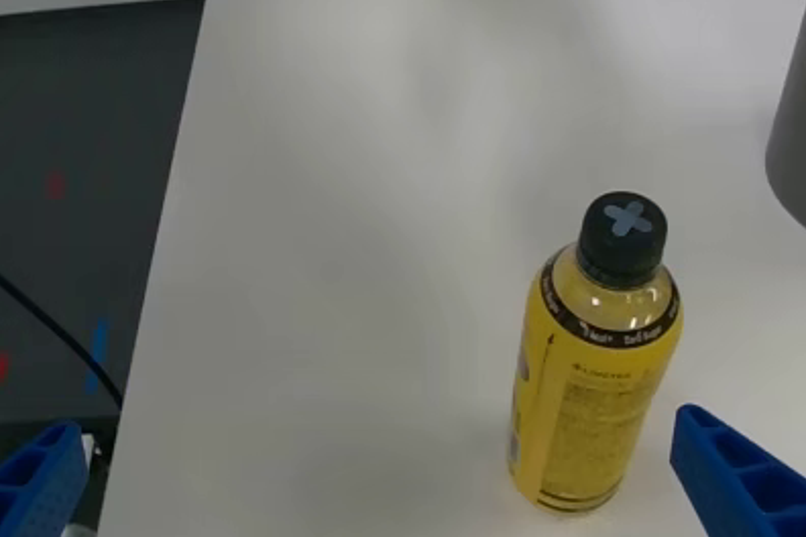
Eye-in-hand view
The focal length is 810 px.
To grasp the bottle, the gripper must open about 2.3 inches.
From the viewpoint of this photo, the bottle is 12.0 inches away.
